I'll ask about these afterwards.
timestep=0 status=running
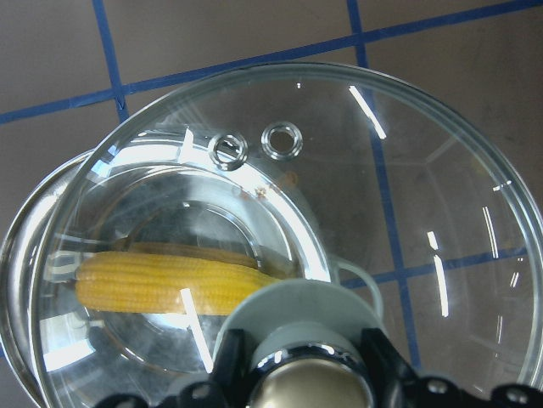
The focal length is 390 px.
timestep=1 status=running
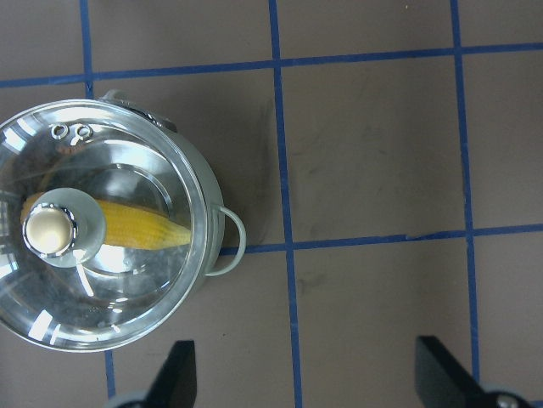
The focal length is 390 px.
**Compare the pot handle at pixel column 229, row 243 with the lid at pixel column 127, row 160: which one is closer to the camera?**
The lid.

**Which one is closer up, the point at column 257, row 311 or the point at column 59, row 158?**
The point at column 59, row 158.

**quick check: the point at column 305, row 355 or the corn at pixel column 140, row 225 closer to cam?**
The corn at pixel column 140, row 225.

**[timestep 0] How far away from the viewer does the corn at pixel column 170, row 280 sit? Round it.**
25 cm.

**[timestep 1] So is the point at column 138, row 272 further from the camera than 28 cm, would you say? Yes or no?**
Yes.

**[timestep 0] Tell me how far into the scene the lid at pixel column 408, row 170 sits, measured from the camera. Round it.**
34 cm.

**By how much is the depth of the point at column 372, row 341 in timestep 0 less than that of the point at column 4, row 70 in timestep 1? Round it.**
35 cm.

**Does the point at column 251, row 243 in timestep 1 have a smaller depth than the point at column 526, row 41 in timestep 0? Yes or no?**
No.

